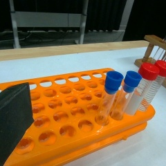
What's the 3D distance the spot at pixel column 31, row 10 to the spot at pixel column 91, row 59?
(1) 45 cm
(2) 88 cm
(3) 329 cm
(4) 170 cm
4
What's the camera depth reading for the orange tube rack at column 58, row 104?
(1) 38 cm
(2) 20 cm
2
Using depth, how far is the orange tube rack at column 58, row 104 from the spot at pixel column 142, row 113?
(1) 4 cm
(2) 12 cm
(3) 2 cm
(4) 7 cm
2
